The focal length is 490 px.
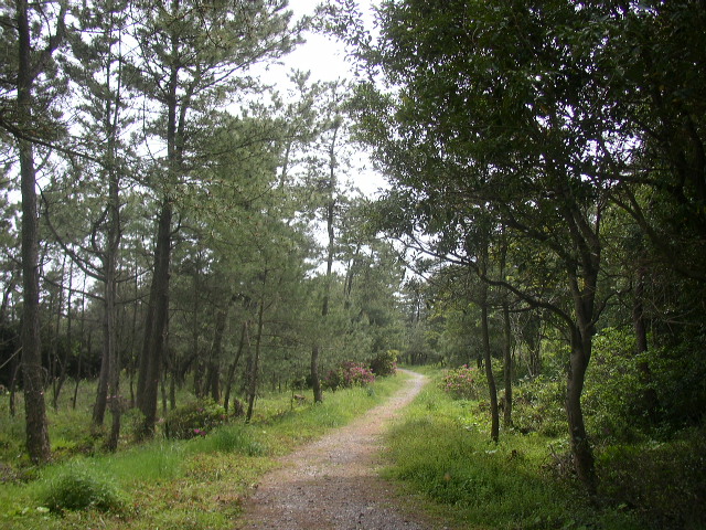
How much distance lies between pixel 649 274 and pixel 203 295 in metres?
12.5

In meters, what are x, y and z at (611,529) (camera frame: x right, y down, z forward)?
(2.38, 2.43, 4.46)

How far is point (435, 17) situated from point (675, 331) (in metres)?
7.21

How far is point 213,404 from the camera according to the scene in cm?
1268

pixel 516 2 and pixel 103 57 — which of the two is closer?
pixel 516 2

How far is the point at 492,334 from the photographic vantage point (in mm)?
15445

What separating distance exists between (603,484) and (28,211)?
33.4 ft

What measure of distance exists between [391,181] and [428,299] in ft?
6.34

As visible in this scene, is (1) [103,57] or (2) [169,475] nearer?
(2) [169,475]

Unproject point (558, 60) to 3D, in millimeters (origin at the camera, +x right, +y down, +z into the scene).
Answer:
(1886, -1875, 4445)

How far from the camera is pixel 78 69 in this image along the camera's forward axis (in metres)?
10.2

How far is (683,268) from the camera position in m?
4.57

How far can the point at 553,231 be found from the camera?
5.99 meters

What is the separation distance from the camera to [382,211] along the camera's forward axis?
21.9 feet

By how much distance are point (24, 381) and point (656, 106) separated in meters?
10.5

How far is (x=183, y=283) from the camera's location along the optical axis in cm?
1540

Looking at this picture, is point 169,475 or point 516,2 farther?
point 169,475

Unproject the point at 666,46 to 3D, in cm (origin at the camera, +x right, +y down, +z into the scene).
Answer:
(228, -158, 353)

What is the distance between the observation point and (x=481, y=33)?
4.52m

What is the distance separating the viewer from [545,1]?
14.6 ft

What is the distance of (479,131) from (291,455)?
7.23m

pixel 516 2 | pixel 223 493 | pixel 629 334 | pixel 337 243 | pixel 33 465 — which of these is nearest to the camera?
pixel 516 2

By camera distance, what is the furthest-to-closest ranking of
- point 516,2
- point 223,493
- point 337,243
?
point 337,243
point 223,493
point 516,2
